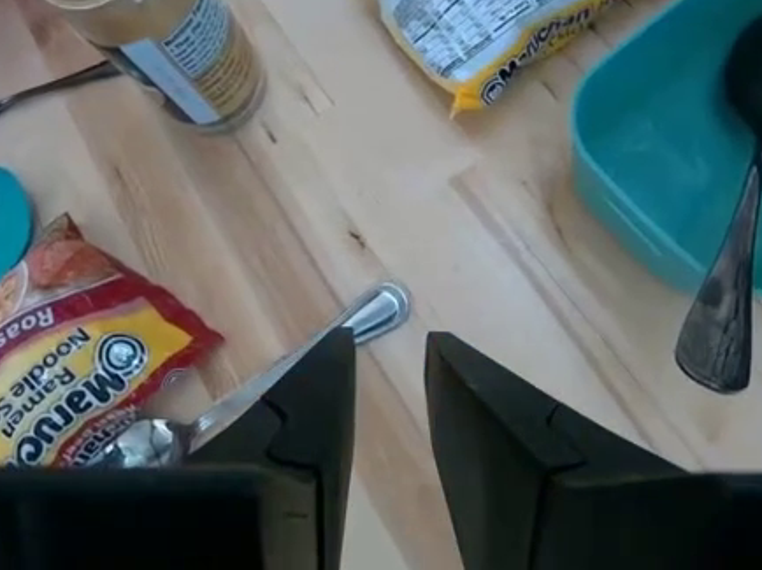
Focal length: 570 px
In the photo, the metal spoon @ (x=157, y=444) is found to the left of the gripper.
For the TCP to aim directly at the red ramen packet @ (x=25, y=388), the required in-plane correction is 147 mm left and 84 mm down.
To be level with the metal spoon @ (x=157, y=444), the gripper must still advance 119 mm.
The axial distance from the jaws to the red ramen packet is 114 mm.
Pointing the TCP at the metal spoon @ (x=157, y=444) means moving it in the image down.
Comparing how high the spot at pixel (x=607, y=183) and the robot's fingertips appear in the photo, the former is higher.
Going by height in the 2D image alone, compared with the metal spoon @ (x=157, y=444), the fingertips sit higher.
